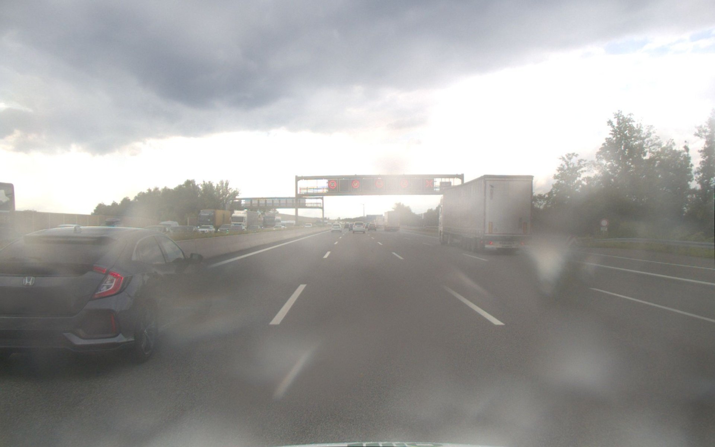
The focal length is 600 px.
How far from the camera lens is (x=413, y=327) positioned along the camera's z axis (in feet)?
29.9

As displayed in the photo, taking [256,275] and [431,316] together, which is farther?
[256,275]

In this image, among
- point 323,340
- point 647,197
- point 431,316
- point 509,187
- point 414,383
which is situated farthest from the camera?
point 647,197

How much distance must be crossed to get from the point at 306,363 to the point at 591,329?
181 inches

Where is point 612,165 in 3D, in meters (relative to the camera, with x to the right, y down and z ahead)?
(26.83, -5.53, 64.83)

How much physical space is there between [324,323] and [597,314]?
4810mm

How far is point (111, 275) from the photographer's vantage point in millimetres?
5759

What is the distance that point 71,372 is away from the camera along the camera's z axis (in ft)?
14.5

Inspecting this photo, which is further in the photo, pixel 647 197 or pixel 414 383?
pixel 647 197

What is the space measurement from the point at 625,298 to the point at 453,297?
370 centimetres

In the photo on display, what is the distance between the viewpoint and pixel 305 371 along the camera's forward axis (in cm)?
630

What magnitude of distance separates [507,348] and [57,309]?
5.28 metres

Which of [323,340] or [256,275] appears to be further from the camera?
[256,275]

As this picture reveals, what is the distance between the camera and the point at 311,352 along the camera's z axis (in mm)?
7241

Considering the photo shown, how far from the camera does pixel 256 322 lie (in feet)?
30.8

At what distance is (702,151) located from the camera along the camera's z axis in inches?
2244

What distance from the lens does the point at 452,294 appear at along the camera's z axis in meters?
13.3

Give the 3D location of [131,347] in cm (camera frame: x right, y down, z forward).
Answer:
(-234, 123, 605)

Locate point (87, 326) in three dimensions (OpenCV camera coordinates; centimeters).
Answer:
(-229, 84, 500)

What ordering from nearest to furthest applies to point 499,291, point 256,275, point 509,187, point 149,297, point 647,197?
point 149,297
point 499,291
point 256,275
point 509,187
point 647,197

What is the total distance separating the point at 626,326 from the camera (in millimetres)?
9313

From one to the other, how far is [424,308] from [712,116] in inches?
2146

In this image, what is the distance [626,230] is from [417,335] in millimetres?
54981
